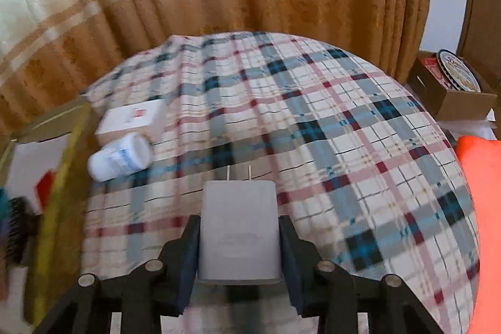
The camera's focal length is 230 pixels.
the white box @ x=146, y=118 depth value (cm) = 21.5
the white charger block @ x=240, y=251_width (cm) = 3.8
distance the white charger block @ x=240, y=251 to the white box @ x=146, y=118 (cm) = 16.8
